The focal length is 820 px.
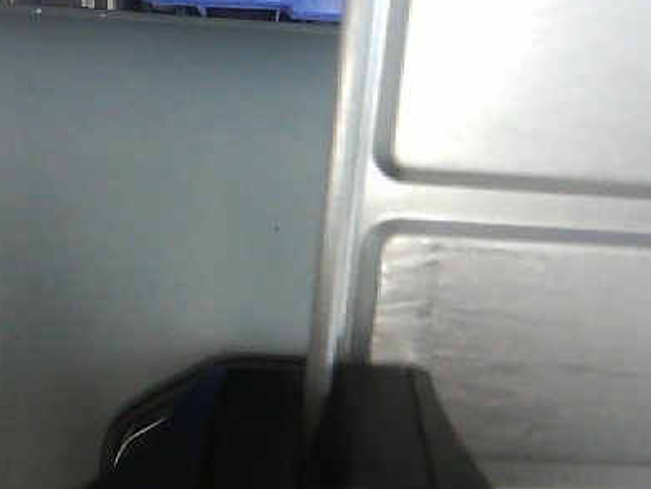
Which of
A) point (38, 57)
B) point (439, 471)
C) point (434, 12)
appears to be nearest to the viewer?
point (439, 471)

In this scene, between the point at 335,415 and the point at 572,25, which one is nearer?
the point at 335,415

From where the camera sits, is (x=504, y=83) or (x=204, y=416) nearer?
(x=204, y=416)

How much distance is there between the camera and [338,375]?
0.110 meters

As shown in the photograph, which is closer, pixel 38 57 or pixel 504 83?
pixel 504 83

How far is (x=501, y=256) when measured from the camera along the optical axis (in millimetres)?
128

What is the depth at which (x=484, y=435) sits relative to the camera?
0.136 m

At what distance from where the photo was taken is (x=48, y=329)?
925 mm

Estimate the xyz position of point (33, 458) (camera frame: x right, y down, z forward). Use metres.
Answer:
(-0.332, 0.244, 0.936)

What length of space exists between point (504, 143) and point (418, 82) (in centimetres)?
1.6

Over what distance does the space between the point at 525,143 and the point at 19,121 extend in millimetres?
865

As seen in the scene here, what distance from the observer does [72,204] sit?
3.003 feet

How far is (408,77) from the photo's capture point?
0.120m

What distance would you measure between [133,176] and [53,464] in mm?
342

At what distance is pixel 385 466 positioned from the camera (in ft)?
0.287

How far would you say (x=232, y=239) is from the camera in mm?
938

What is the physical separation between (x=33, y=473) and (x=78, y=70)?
45.7cm

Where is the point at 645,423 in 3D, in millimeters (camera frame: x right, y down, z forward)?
(53, 30, 139)

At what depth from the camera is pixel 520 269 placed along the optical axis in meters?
0.129

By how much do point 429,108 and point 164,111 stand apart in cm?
82.5

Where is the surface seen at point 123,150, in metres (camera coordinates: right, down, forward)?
(-0.225, -0.105, 0.914)

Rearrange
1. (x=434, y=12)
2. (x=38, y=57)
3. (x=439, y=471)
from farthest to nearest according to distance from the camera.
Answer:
(x=38, y=57)
(x=434, y=12)
(x=439, y=471)

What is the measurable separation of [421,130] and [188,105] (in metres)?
0.823
